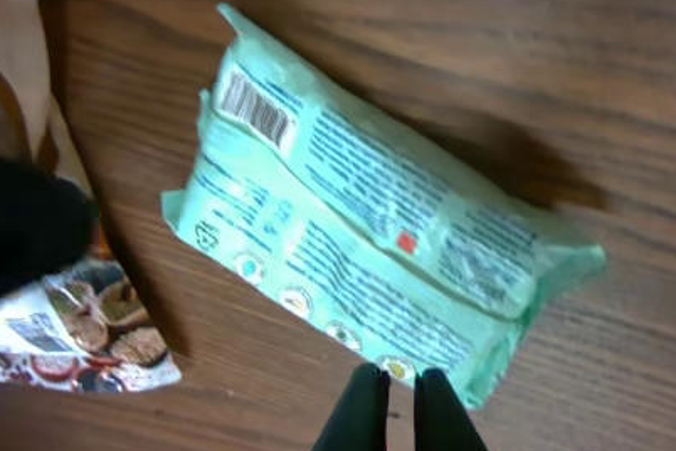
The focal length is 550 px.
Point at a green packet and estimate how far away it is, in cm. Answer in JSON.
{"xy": [352, 221], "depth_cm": 15.8}
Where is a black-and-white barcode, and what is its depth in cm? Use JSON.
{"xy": [36, 328], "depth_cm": 19.9}
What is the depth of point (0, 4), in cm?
16.9
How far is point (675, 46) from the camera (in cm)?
13.6
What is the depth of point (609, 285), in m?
0.165
